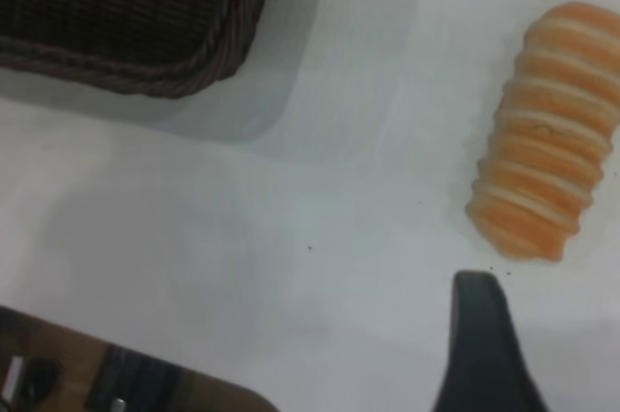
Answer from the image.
est. length of the bread = 0.148 m
the bread width (real) = 0.062 m
the bread observed depth = 0.357 m
